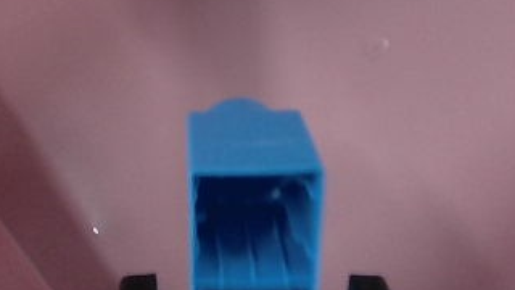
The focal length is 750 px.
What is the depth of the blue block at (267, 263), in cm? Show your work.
True size ≈ 2.9 cm
Edge pixels: (192, 263), (317, 263)
Size in pixels = 317 - 192 = 125 px
Distance from the camera = focal length * true size / size in pixels = 750 * 2.9 / 125 = 17.4 cm
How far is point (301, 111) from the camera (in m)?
0.28
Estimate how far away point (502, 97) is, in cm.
28.7
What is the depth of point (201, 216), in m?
0.18
